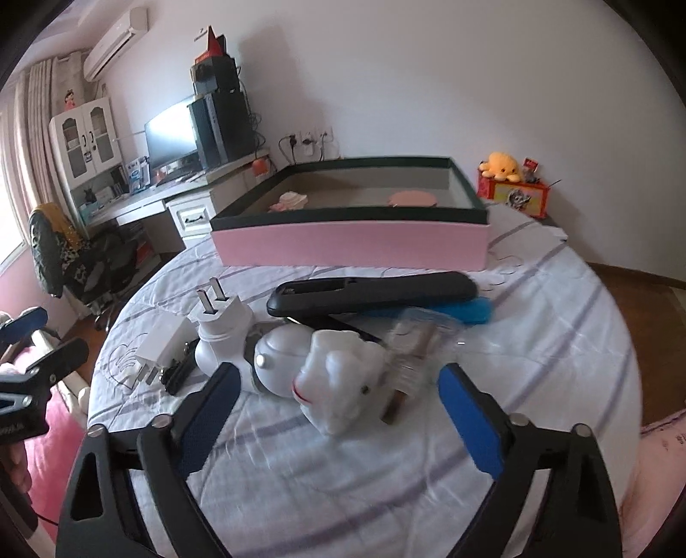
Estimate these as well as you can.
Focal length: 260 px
How far away does the white plug adapter at [221, 326] sit from the point where this was shot? No need to be exact. -> 139 mm
Camera-to-spot at pixel [448, 167] range? No need to be exact. -> 359 mm
depth of the pink box at [352, 247]
No need to be exact. -> 236 mm
Which one's further back, the spot at pixel [415, 152] or the black remote at [369, 292]? -> the spot at pixel [415, 152]
Estimate how far from the lens the spot at pixel [188, 232] is. No need to be exact. -> 1075 mm
Could you figure out which of the spot at pixel [434, 384] and the spot at pixel [265, 323] is farther away? -> the spot at pixel [265, 323]
How far is the spot at pixel [313, 428] from where the picture was taken? No need to be exact. -> 131 mm
Find the depth of the spot at pixel [276, 415]. No need to be exact. -> 139 mm
